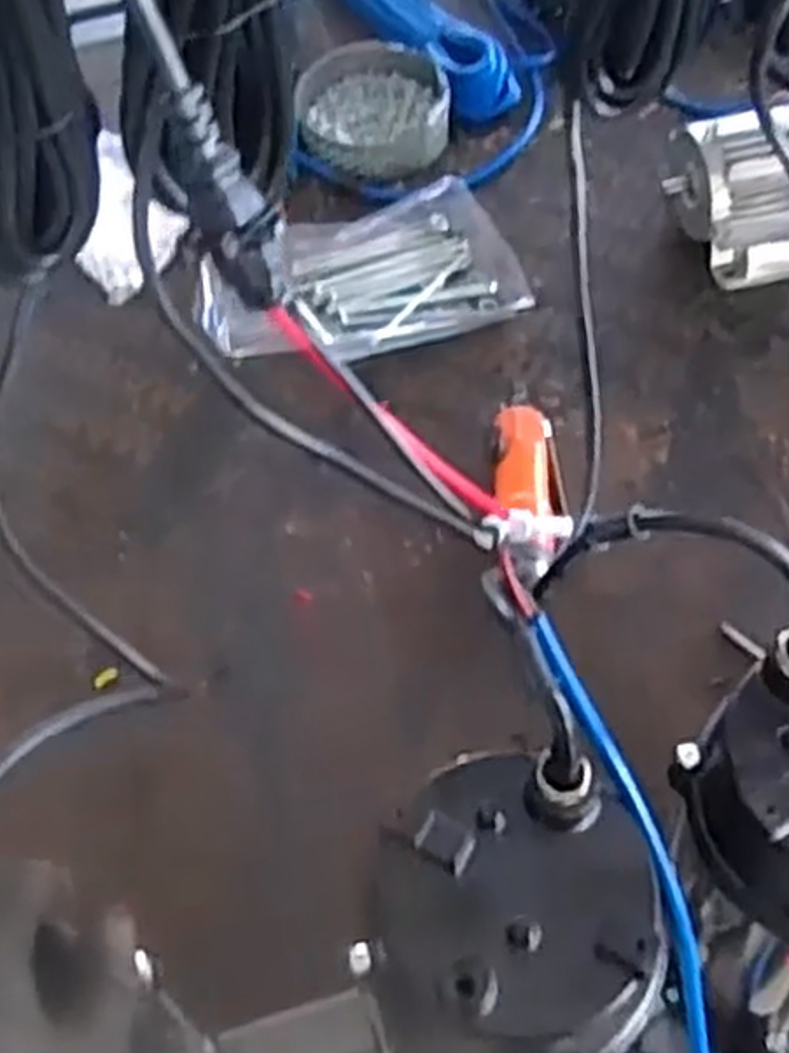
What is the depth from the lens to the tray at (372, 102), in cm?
107.8
